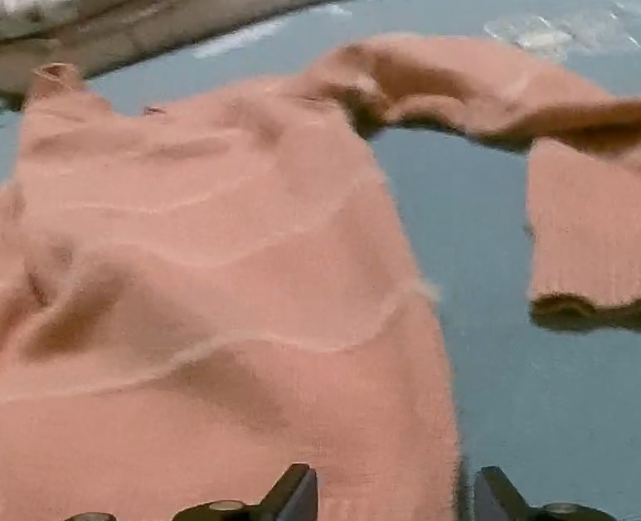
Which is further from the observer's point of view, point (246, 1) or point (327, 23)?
point (246, 1)

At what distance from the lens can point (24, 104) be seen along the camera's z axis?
992 mm

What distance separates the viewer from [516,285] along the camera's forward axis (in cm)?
27.4

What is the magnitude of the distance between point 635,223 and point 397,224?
118 millimetres

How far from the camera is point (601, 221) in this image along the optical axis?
27.6cm

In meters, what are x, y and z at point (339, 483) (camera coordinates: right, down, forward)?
(0.005, 0.071, 0.189)

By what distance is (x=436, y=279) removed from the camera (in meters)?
0.29

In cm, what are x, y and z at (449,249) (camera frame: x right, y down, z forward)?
(6.6, -0.6, 31.0)

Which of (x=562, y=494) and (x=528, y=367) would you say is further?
(x=528, y=367)

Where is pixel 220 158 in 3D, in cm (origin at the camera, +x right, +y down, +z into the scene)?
(-7.4, -7.6, 44.9)

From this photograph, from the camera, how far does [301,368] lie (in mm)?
250

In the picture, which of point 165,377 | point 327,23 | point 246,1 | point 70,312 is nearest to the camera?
point 165,377

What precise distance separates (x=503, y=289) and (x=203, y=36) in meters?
0.79

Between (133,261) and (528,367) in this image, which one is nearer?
(528,367)

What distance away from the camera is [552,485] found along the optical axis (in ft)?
0.62

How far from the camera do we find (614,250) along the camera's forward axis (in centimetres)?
25.9

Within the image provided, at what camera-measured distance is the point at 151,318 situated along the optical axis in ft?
1.01

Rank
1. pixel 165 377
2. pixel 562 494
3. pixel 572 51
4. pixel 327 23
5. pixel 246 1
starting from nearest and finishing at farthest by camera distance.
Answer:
pixel 562 494 → pixel 165 377 → pixel 572 51 → pixel 327 23 → pixel 246 1

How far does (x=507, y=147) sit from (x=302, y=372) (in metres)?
0.22

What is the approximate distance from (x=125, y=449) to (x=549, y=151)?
0.913ft

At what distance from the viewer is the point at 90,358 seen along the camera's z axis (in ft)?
1.02

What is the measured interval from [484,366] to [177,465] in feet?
0.44
